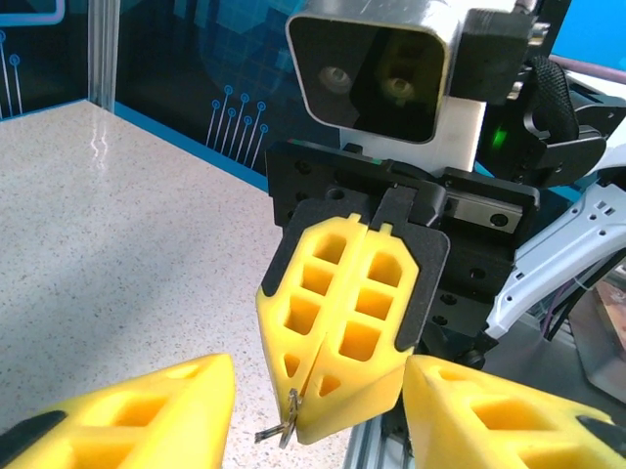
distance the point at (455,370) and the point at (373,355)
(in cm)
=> 3.0 cm
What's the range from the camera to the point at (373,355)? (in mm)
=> Looks like 106 mm.
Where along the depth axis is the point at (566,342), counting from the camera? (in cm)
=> Close to 70.5 cm.
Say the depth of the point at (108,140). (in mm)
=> Approximately 702 mm.
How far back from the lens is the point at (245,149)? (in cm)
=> Roughly 81.0 cm from the viewpoint.
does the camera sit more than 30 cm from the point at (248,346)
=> yes
